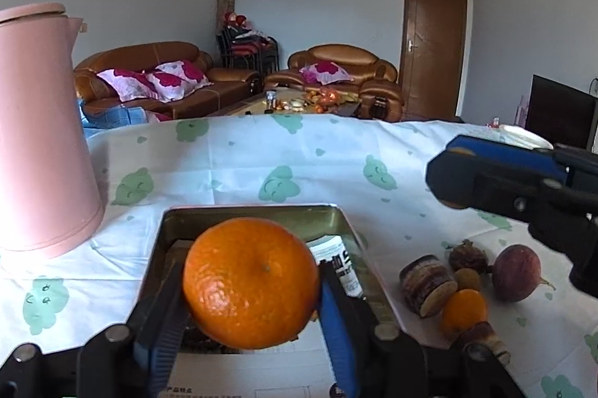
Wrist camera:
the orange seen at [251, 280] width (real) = 4.4 cm
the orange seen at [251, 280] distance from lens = 9.4 cm
